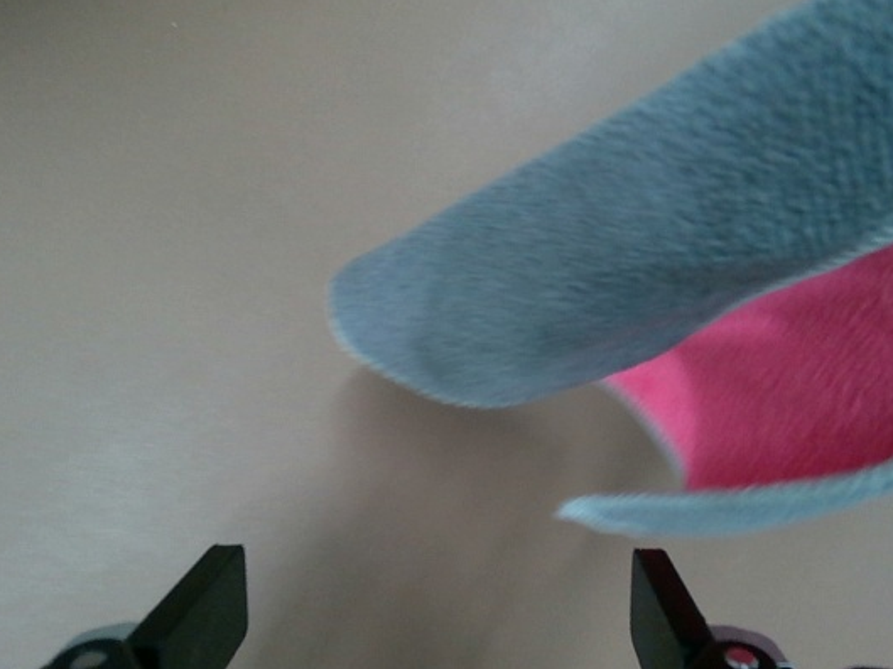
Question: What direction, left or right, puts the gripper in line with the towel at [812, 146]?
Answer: right

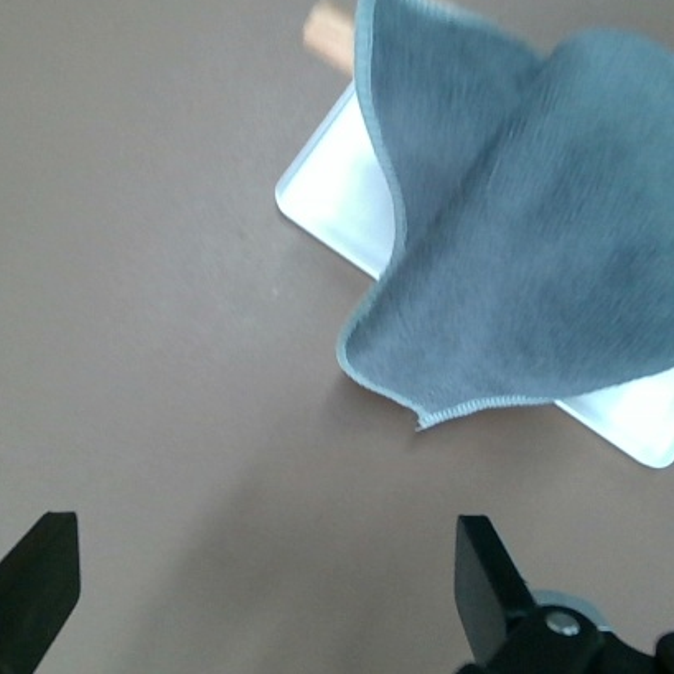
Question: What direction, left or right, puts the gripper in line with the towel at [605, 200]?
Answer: right

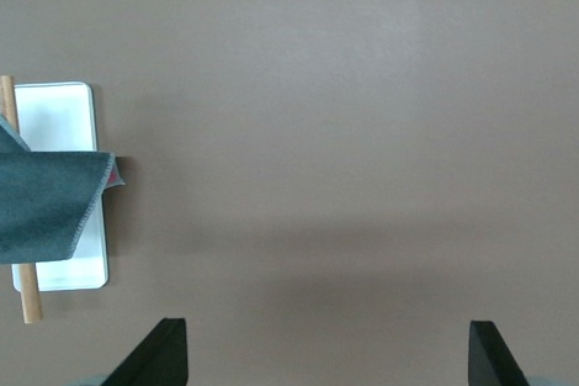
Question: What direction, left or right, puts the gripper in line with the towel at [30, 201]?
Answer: left

